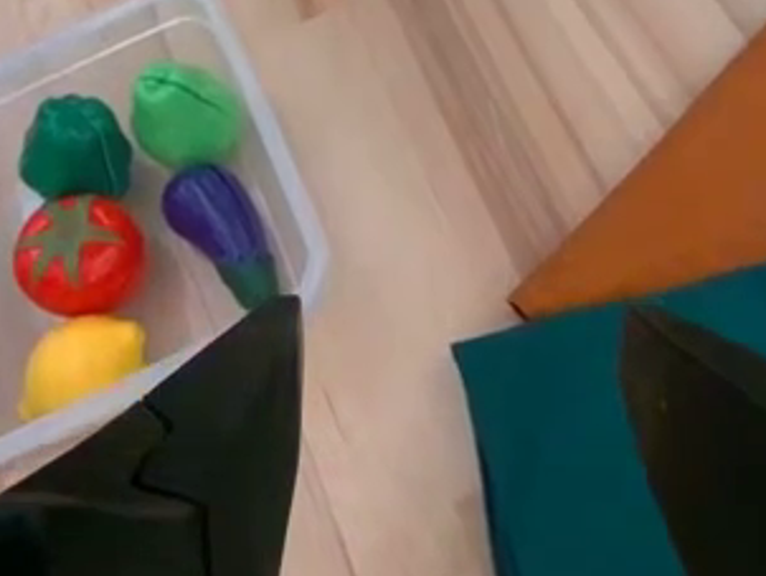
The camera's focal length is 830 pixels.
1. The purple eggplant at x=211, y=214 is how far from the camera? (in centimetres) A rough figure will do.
The z-distance from the camera to the purple eggplant at x=211, y=214 is 35 centimetres.
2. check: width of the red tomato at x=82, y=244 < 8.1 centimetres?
yes
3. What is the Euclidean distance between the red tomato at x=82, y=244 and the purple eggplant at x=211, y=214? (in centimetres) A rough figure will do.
In the real scene, the red tomato at x=82, y=244 and the purple eggplant at x=211, y=214 are separated by 5 centimetres, point to point.
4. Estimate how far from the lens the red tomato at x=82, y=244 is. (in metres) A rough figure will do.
From where the picture was taken, the red tomato at x=82, y=244 is about 0.34 metres away.
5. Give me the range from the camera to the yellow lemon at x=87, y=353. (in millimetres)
In this image, the depth of the yellow lemon at x=87, y=353 is roughly 332 millimetres.
